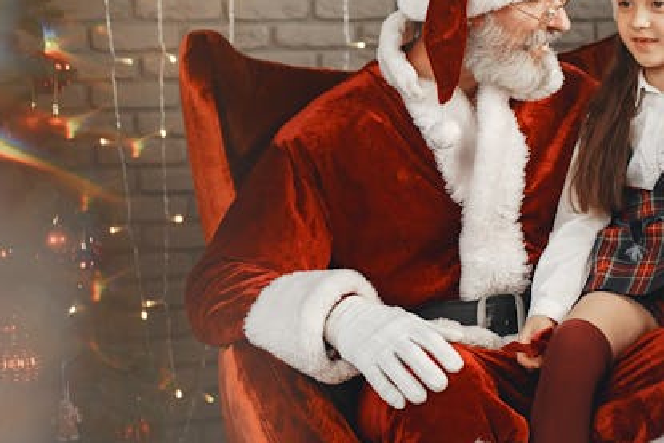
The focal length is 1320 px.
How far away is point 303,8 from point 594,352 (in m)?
1.56

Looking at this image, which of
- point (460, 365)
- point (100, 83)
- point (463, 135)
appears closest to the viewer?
point (460, 365)

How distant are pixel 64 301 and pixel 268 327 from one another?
2.28 ft

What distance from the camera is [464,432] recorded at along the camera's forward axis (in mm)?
1978

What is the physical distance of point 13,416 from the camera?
2.73 meters

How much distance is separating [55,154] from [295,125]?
64 centimetres

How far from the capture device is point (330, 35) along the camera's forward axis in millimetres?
3405

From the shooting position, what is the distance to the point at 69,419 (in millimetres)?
2740

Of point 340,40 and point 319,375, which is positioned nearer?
point 319,375

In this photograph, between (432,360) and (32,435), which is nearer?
(432,360)

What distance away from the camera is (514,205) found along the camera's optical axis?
244 cm

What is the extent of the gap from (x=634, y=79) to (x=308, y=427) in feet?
2.94

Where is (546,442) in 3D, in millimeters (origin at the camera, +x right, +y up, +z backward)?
(327, -336, -2048)

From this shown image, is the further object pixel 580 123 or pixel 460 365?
pixel 580 123

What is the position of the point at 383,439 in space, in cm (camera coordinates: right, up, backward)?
(8, -34, -208)

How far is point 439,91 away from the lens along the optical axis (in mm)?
2299

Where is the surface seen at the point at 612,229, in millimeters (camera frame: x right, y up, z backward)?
(497, -14, -2367)

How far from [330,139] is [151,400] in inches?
31.2

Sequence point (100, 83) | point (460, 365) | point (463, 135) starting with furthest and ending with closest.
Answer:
point (100, 83)
point (463, 135)
point (460, 365)

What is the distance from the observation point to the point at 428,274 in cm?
244

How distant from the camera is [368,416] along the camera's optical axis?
6.96ft

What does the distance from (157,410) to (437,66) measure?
1.05 m

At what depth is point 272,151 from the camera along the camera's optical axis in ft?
7.90
